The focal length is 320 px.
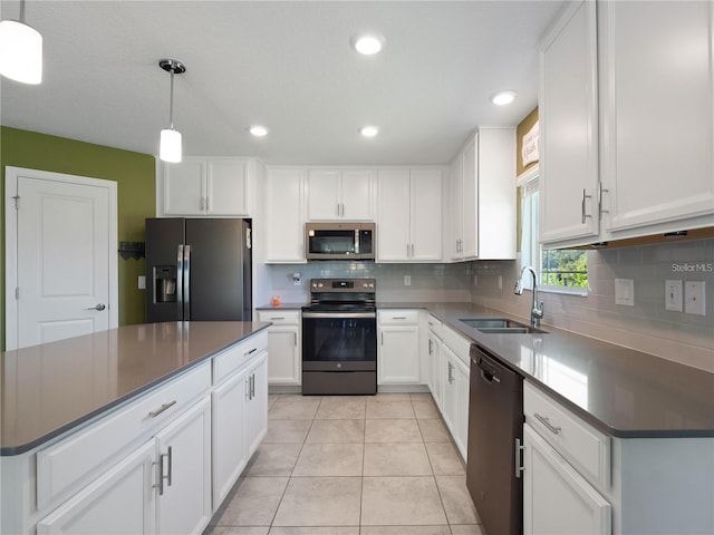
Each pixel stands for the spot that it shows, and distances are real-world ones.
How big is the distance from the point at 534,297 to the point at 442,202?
1.71 m

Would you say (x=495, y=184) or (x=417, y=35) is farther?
(x=495, y=184)

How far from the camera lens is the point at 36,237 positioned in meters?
2.61

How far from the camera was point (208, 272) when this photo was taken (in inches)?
115

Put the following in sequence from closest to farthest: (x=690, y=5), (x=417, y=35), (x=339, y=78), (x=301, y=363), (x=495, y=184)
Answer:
(x=690, y=5) < (x=417, y=35) < (x=339, y=78) < (x=495, y=184) < (x=301, y=363)

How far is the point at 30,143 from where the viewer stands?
8.52 feet

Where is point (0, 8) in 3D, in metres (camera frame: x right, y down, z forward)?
(-1.57, -1.14, 1.41)

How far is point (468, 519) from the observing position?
1.63 metres

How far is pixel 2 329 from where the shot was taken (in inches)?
97.2

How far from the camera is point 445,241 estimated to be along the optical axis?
344 cm

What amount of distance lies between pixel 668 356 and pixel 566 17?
1.45 metres

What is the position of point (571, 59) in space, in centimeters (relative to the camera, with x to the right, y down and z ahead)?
(89, -86, 133)

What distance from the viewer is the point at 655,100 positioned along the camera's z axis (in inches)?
37.7

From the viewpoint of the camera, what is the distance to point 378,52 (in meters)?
1.65

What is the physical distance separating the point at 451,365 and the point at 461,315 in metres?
0.45

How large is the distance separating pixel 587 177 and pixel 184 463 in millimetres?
1947

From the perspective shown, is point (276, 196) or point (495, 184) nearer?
point (495, 184)

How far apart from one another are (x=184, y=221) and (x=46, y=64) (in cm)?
138

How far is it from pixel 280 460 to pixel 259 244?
78.3 inches

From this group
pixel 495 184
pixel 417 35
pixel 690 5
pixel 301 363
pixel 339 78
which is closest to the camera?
pixel 690 5

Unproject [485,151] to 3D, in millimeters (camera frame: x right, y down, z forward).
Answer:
(1019, -922, 2533)

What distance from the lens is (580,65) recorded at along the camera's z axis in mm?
1277

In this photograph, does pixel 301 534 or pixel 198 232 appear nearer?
pixel 301 534
